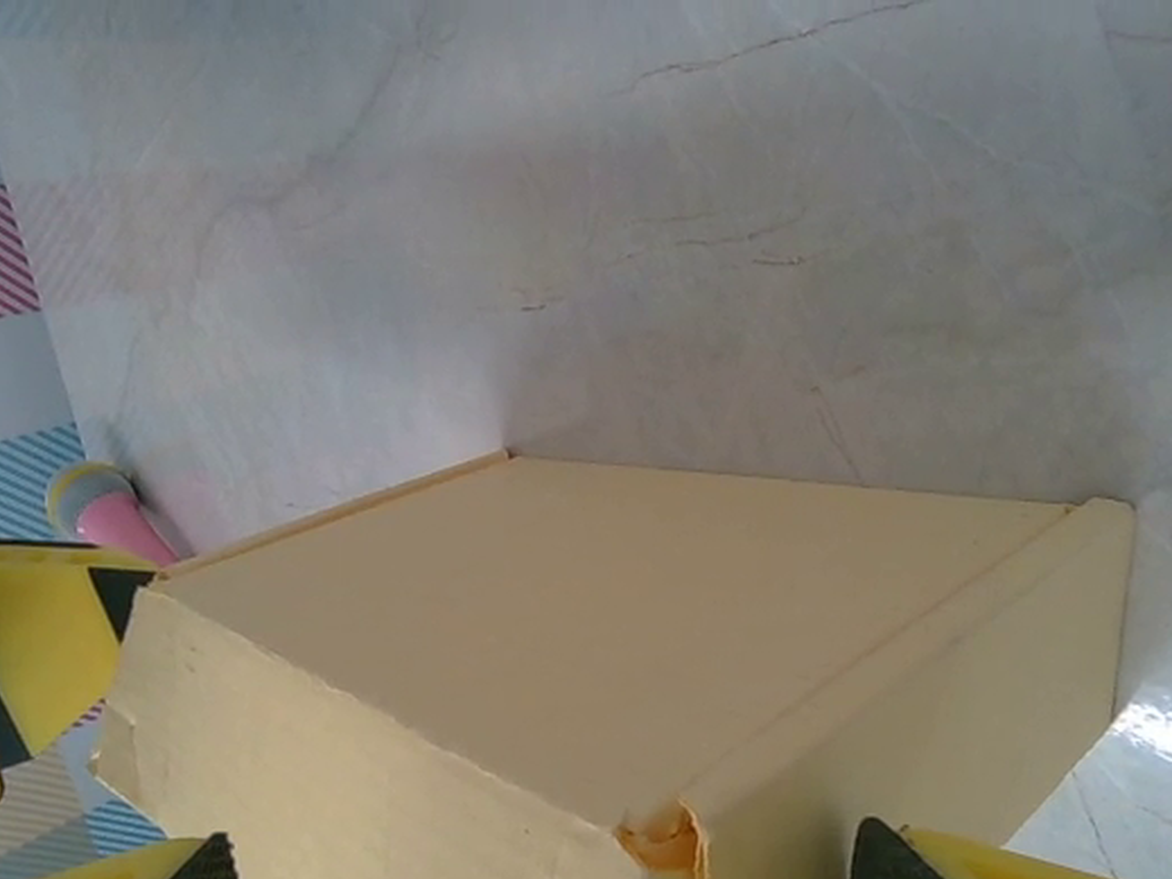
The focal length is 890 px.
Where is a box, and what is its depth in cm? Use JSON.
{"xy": [608, 681], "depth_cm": 11.1}
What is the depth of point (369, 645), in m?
0.135
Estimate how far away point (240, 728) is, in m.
0.145
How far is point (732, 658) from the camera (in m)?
0.111
